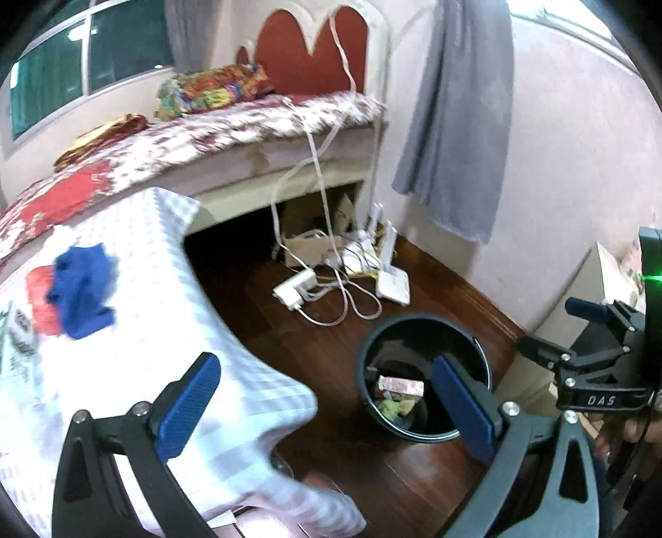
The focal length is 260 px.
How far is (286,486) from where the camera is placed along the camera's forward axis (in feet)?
0.398

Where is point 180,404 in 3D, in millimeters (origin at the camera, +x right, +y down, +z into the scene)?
(-50, 43, 71)

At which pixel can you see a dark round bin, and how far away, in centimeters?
(475, 360), 38.5 centimeters

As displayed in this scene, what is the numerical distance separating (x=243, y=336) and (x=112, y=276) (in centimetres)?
48.7

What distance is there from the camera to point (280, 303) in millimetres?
768

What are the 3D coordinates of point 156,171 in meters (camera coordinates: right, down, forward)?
(-0.355, -0.235, 0.413)

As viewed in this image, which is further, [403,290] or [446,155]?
[403,290]

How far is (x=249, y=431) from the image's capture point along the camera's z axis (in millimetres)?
127

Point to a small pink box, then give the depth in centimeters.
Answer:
(399, 386), 52.8 centimeters

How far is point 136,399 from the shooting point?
0.126 metres

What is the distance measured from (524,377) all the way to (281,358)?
0.594 metres

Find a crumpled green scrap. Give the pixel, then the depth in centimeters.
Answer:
[396,407], 50.0 centimeters

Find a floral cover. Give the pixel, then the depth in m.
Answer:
(248, 123), 0.496 m

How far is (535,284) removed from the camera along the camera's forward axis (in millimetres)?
539

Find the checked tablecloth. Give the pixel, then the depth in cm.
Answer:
(173,314), 18.3 cm

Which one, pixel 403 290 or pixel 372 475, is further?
pixel 403 290

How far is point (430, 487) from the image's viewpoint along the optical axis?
39.0cm

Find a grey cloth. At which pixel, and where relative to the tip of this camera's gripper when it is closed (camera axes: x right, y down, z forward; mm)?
(455, 123), offset (284, -376, 282)

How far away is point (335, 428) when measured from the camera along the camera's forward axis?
1.660 ft

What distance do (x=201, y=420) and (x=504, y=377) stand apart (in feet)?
2.511

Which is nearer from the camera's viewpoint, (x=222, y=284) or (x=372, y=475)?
(x=372, y=475)

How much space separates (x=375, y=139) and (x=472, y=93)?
456 mm

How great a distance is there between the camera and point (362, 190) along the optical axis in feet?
3.020
